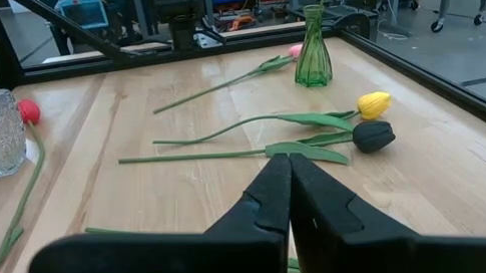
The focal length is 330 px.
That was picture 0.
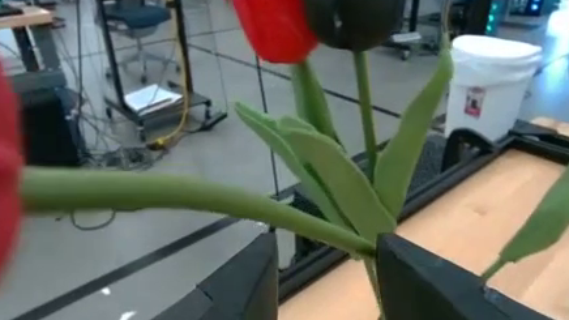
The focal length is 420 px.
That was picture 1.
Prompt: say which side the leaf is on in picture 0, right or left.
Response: right

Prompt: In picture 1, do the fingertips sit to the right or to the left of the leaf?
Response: left

